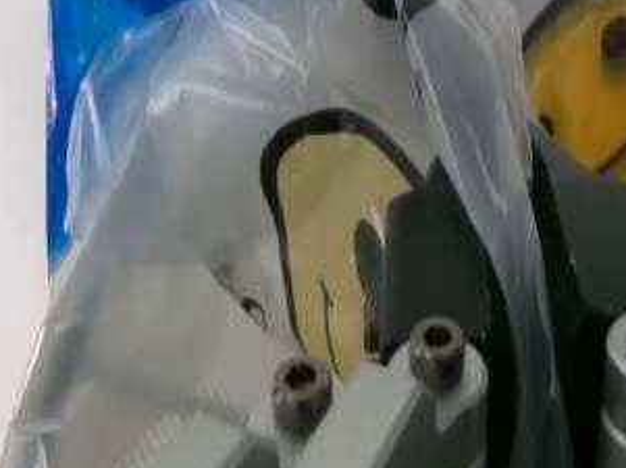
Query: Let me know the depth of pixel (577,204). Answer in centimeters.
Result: 10.5
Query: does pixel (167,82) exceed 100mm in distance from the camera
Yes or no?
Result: yes
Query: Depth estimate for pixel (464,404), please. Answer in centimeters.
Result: 8.4
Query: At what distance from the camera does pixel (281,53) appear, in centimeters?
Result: 16.3
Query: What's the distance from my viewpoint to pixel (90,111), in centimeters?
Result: 20.6
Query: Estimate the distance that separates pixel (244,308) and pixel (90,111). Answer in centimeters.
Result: 6.2
